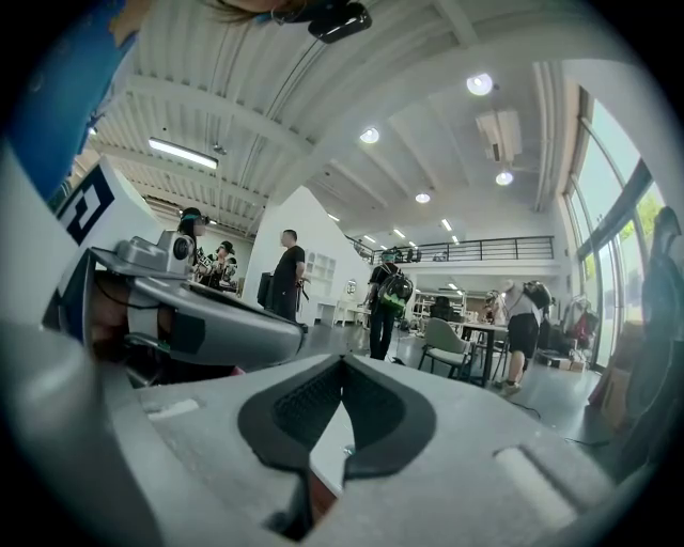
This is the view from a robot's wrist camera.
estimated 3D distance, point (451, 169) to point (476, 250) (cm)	294
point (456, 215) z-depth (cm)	528
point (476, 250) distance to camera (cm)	469
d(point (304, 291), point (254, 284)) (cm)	93
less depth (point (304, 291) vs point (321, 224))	point (304, 291)
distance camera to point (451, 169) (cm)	429
